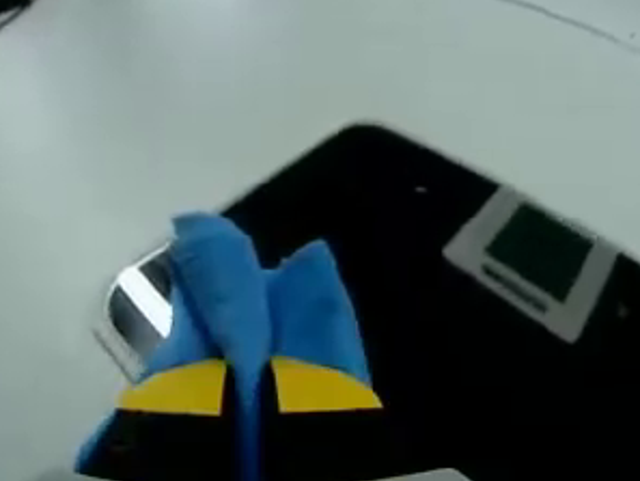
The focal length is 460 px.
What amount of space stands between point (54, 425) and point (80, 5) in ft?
1.475

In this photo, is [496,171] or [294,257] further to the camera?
[496,171]

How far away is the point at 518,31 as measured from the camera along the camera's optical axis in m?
0.344

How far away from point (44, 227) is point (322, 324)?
0.133 metres

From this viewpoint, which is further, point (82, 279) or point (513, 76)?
point (513, 76)

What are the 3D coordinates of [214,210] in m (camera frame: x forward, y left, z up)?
(0.190, 0.045, 0.013)

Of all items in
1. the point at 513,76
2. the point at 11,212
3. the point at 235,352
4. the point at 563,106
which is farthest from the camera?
the point at 513,76

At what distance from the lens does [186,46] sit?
305mm

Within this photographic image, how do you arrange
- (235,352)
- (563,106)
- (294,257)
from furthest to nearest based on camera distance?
(563,106)
(294,257)
(235,352)

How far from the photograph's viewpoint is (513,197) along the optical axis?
0.192 m

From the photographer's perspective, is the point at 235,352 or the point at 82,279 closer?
the point at 235,352

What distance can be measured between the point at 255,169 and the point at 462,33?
0.233 m

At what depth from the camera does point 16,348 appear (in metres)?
0.136

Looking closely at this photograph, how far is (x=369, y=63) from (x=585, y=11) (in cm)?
33.2

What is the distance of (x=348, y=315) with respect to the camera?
0.454 feet

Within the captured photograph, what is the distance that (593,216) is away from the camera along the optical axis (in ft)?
0.634

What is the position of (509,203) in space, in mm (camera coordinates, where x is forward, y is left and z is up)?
(190, -84, 13)

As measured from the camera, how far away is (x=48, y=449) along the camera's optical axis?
11.4cm

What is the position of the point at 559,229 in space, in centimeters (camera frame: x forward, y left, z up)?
(17.9, -10.4, 0.0)

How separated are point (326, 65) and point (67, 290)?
0.695 feet

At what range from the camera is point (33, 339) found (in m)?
0.139

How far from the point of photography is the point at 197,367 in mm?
104

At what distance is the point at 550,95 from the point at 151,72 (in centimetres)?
27.2
